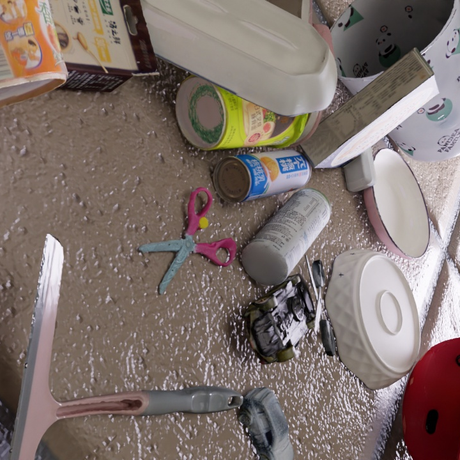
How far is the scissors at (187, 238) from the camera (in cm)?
60.4
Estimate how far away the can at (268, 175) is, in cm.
70.1
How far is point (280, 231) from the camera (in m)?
0.68
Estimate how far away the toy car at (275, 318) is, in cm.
66.4
